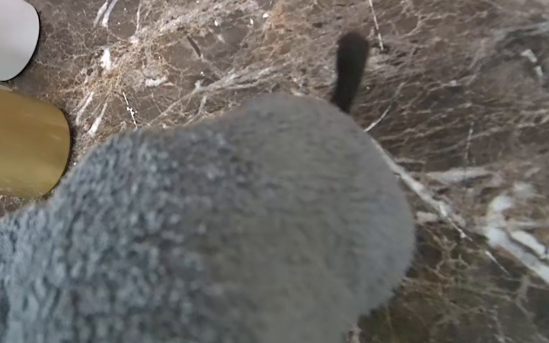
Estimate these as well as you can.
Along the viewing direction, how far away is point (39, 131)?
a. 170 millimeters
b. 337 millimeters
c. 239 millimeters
c.
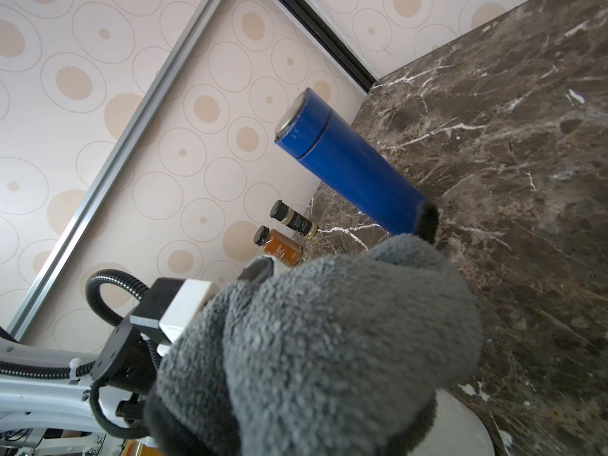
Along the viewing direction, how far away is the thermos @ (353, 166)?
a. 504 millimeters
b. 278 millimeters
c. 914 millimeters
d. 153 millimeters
b.
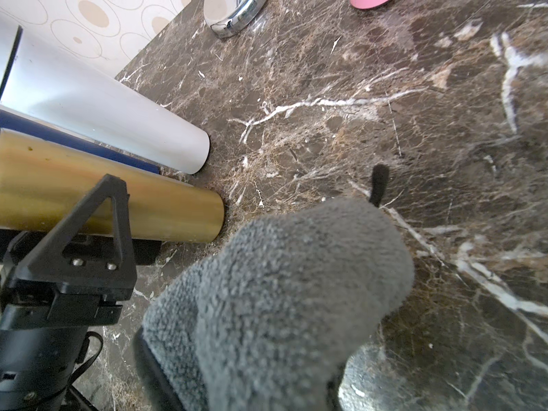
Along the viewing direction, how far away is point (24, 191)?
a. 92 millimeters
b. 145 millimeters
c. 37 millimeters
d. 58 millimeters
b.
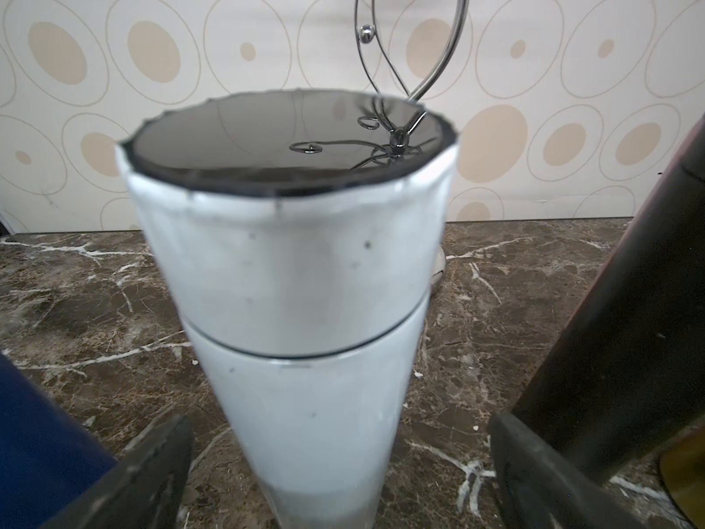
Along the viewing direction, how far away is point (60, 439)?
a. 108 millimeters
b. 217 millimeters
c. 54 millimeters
a.
